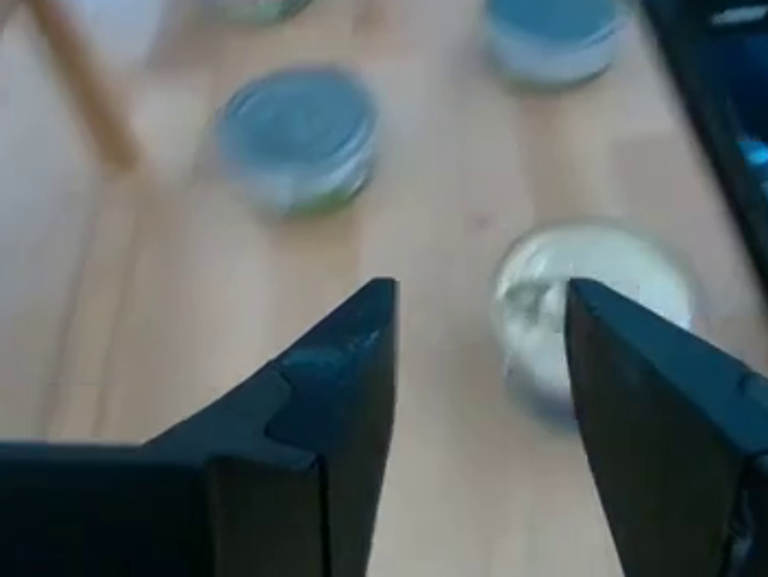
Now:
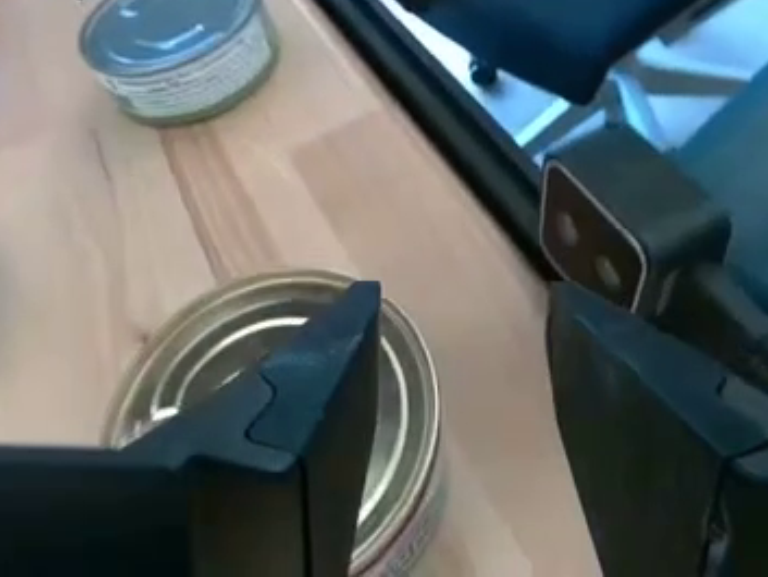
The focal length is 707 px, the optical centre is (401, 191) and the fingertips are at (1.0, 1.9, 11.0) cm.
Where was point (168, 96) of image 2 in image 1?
[532, 64]
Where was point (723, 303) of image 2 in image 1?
out of view
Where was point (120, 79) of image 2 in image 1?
[506, 42]
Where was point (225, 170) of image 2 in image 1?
[558, 136]
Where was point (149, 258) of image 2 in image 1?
[491, 175]
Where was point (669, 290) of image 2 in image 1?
out of view
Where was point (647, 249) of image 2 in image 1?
out of view
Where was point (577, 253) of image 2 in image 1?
out of view
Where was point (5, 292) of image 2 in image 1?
[390, 158]
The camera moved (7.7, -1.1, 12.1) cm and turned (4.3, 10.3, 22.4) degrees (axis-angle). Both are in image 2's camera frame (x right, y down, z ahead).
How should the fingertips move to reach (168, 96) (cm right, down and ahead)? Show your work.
In image 1: (532, 64)
Lens distortion: small
Corrected for the turn = (532, 64) rotated by (-4.3, -10.3, -22.4) degrees = (359, 103)
Parallax in x = 359 - 168 = 191 px
Pixels from centre = 359 - 401 = -42 px
Depth = (focal length · move right - pixels from centre · move ahead) / parallax = (707 · 7.7 - (-42) · 12.1) / 191 = (5443.9 - (-508.2)) / 191 = 5952.1 / 191 = 31.2 cm
Right of the camera = (x - centre x) · depth / focal length = (168 - 401) · 31.2 / 707 = -10.3 cm
Down from the camera = (y - centre y) · depth / focal length = (96 - 191) · 31.2 / 707 = -4.2 cm
Offset = (right, down, depth) - fingertips = (-10.3, -4.2, 31.2) - (1.0, 1.9, 11.0) = (-11.3, -6.1, 20.2) cm
Between the fingers? no
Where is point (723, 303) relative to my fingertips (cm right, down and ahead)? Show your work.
In image 1: out of view, so can't triangulate
Depth by eye ≈ 17.0 cm
Right of the camera = (x - centre x) · depth / focal length = (723 - 401) · 17.0 / 707 = 7.7 cm
Down from the camera = (y - centre y) · depth / focal length = (303 - 191) · 17.0 / 707 = 2.7 cm
Offset = (right, down, depth) - fingertips = (7.7, 2.7, 17.0) - (1.0, 1.9, 11.0) = (6.7, 0.8, 6.0) cm
Between the fingers? no
